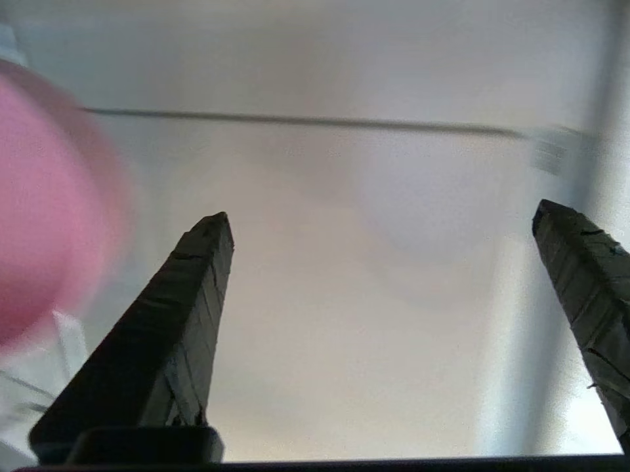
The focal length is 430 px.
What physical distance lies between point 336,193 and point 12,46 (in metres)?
0.278

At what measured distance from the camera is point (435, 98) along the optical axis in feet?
0.629

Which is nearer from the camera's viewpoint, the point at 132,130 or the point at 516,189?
the point at 516,189

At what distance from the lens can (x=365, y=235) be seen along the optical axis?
0.770 ft

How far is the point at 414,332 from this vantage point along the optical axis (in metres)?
0.237

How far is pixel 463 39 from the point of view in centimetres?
17.7

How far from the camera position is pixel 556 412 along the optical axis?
0.636ft

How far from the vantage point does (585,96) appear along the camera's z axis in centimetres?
15.9

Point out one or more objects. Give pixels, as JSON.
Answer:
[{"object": "bowl", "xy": [6, 196]}]

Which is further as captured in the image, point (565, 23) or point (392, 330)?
point (392, 330)

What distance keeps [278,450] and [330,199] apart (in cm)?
21.9

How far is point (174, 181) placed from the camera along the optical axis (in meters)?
0.295

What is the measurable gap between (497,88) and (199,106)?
172 mm

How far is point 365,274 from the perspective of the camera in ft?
0.797

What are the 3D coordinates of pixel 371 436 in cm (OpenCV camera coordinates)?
(3.8, 13.5, 28.1)

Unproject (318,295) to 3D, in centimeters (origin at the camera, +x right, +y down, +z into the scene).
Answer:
(0.3, 3.7, 26.5)

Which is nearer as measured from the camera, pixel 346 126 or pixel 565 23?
pixel 565 23

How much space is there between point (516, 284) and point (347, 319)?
0.103m
